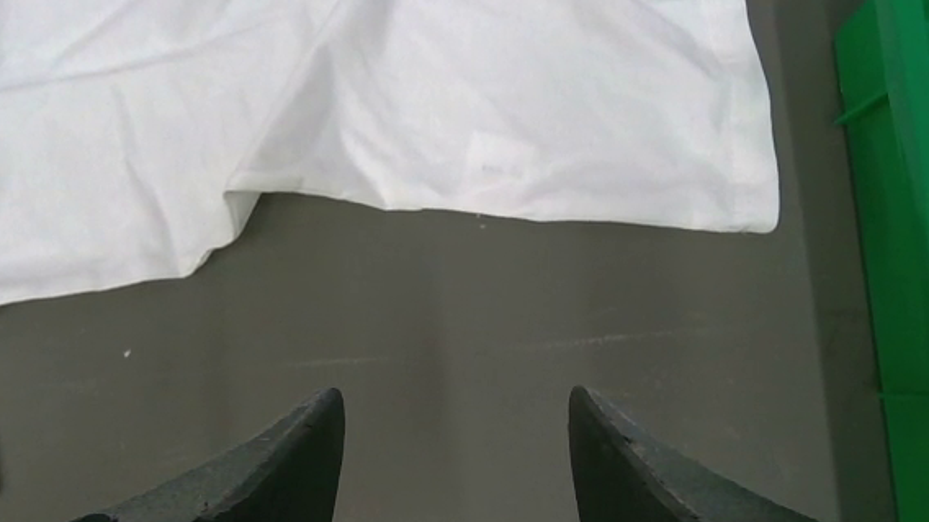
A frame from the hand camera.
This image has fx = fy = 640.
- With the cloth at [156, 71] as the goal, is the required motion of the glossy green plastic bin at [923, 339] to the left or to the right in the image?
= left
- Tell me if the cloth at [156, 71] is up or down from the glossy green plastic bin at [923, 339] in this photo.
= up
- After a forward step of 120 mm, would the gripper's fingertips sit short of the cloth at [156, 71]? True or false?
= True
